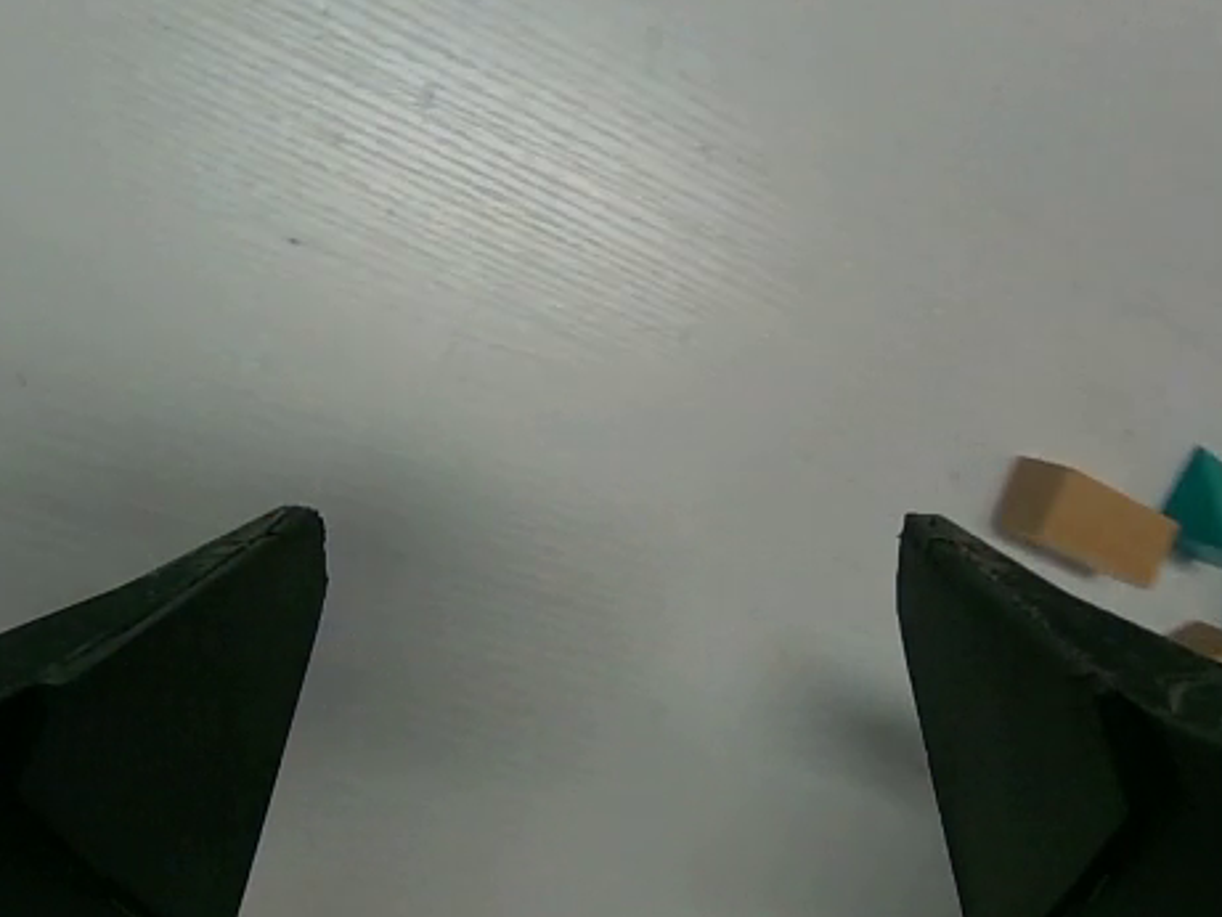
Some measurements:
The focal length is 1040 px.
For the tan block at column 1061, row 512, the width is 1.0in.
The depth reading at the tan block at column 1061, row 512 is 12.8in.
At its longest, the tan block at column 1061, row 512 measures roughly 2.2in.
